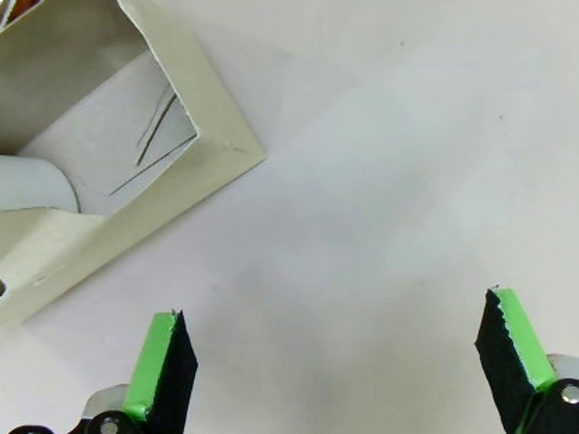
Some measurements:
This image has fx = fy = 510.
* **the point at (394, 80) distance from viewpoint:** 0.234 m
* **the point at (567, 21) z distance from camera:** 0.218 m
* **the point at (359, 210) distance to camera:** 0.237 m
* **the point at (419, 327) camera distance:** 0.232 m
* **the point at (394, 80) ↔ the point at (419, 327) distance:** 0.119 m
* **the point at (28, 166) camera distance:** 0.242 m
